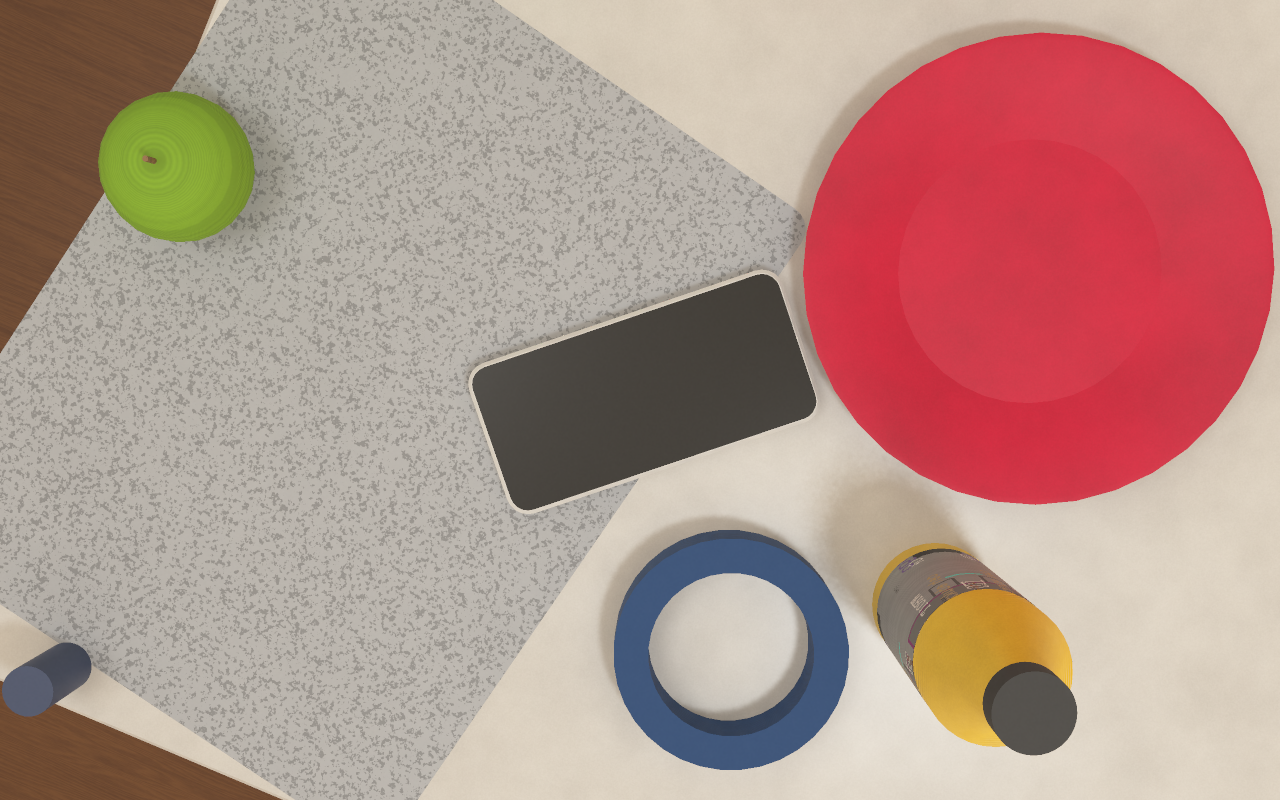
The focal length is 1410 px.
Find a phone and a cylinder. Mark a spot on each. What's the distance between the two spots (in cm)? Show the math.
Phone: at (644, 392), depth ≈ 65.1 cm
Cylinder: at (46, 679), depth ≈ 62.8 cm
Gap in the image plane ≈ 29.6 cm
Depth gap = 65.1 - 62.8 = 2.3 cm
Straight-line distance = sqrt(gap in the image plane^2 + depth gap^2) = sqrt(29.6^2 + 2.3^2) = 29.7 cm
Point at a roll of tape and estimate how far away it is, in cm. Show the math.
Location: (766, 727)
Opposite edges: (731, 530), (731, 769)
Apparent size = 769 - 530 = 239 px
Real size ≈ 11.1 cm
Distance = focal length * real size / apparent size = 1410 * 11.1 / 239 = 65.5 cm
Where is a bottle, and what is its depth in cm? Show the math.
Location: (976, 650)
Opposite edges: (919, 692), (1038, 609)
Apparent size = sqrt((1038 - 919)^2 + (692 - 609)^2) = 145 px
Real size ≈ 5.5 cm
Distance = focal length * real size / apparent size = 1410 * 5.5 / 145 = 53.5 cm
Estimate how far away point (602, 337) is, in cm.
64.9
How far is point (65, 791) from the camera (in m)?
1.449
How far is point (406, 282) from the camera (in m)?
0.656
